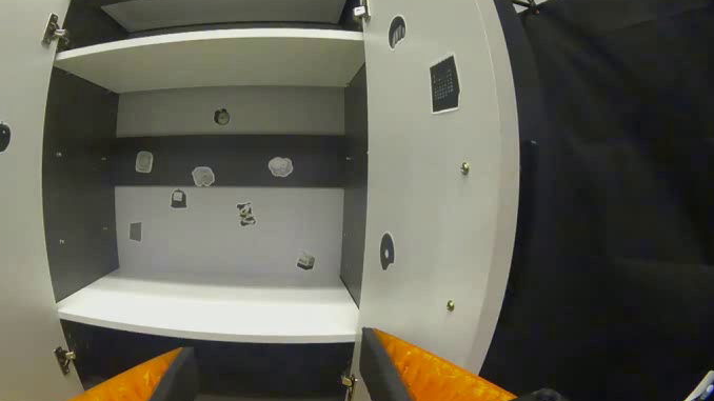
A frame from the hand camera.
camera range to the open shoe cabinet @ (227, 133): 66 cm
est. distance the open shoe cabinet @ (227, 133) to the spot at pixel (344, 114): 26 cm
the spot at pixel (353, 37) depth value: 42 cm
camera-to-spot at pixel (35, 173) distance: 31 cm
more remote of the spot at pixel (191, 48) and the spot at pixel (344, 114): The spot at pixel (344, 114)
